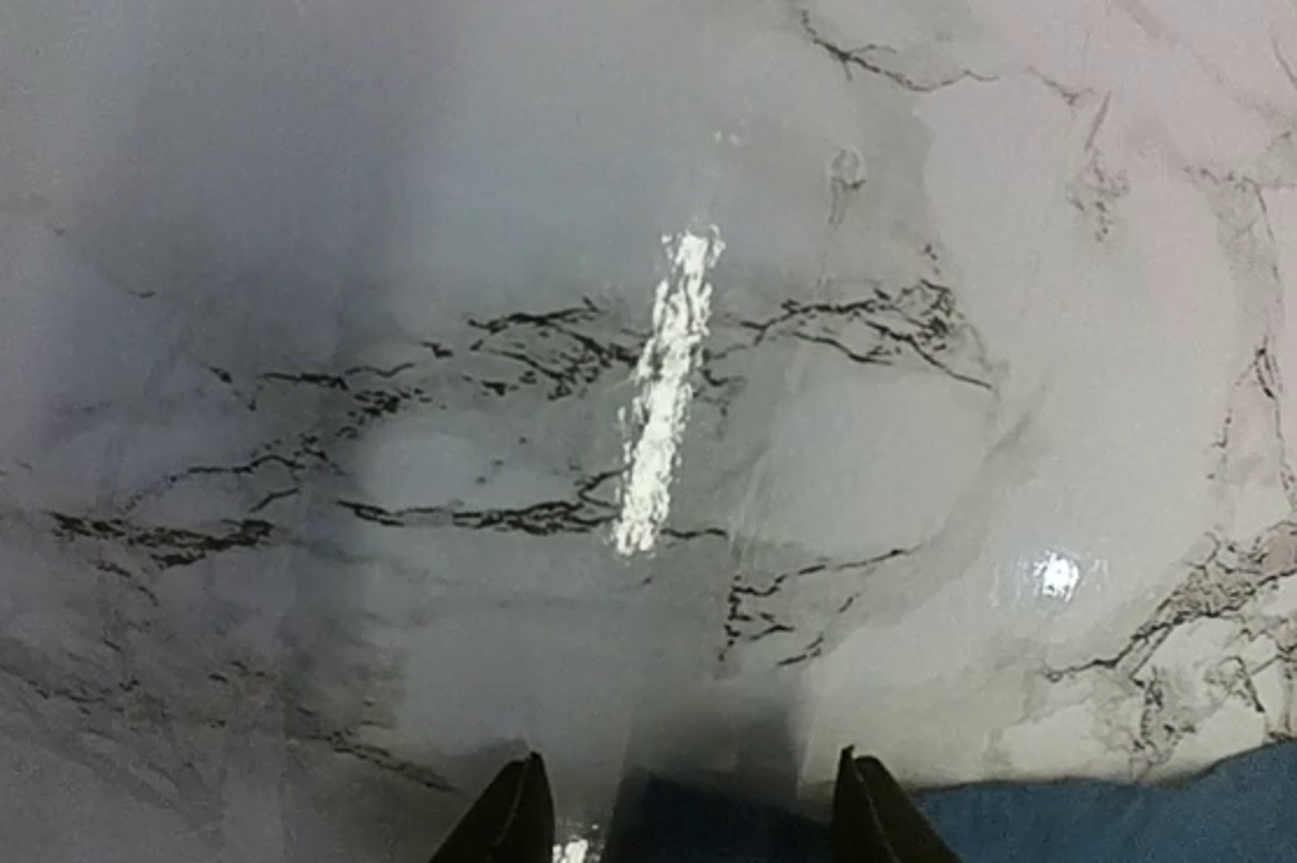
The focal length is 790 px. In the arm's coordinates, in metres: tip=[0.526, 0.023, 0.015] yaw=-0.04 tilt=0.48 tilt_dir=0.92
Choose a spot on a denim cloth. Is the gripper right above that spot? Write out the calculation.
Denim cloth: pixel (1293, 838)
Where the gripper would land: (674, 768)
Gap right in the image: about 0.172 m
Gap up in the image: about -0.075 m
Image right, in the arm's axes = (cos(yaw), sin(yaw)) = (cos(-0.04), sin(-0.04)) = (0.999, -0.040)
Image up, in the arm's axes = (-sin(yaw), cos(yaw)) = (0.040, 0.999)
Move = gap right * image right + gap up * image up = 0.172 * (0.999, -0.040) + (-0.075) * (0.040, 0.999) = (0.169, -0.082) m
New position = tip + move = (0.526, 0.023) + (0.169, -0.082) = (0.695, -0.059) m
Distance to move = sqrt(0.169^2 + (-0.082)^2) = 0.188 m
Lined up (within 0.02 m)? 0.188 >= 0.02, so no
